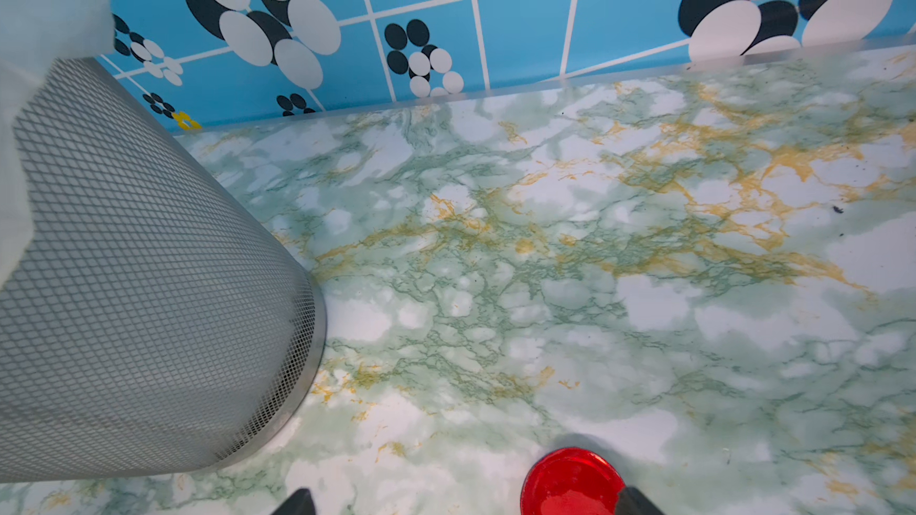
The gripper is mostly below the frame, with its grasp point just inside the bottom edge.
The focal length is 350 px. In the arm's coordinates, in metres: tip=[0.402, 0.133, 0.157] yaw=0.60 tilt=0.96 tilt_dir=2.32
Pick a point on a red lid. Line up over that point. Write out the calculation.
Red lid: at (569, 511)
Where the gripper would land: (507, 506)
Gap right in the image: about 0.036 m
Gap up in the image: about -0.003 m
Image right, in the arm's axes = (cos(yaw), sin(yaw)) = (cos(0.60), sin(0.60)) = (0.825, 0.565)
Image up, in the arm's axes = (-sin(yaw), cos(yaw)) = (-0.565, 0.825)
Move = gap right * image right + gap up * image up = 0.036 * (0.825, 0.565) + (-0.003) * (-0.565, 0.825) = (0.031, 0.018) m
Goal = tip + move = (0.402, 0.133) + (0.031, 0.018) = (0.433, 0.151) m
Length of the move = sqrt(0.031^2 + 0.018^2) = 0.036 m
Lined up already (within 0.02 m)? 0.036 >= 0.02, so no
